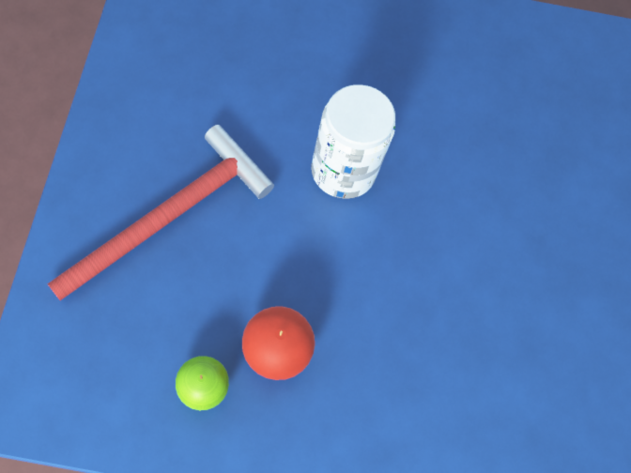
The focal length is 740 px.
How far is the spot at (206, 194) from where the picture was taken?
about 93.4cm

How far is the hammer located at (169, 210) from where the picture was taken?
about 91.0cm

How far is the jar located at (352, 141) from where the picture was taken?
about 83.9cm

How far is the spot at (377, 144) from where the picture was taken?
about 84.7cm

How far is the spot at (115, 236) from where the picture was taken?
about 89.4cm

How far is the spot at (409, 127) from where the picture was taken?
about 102.1cm

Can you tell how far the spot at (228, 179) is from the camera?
about 94.7cm

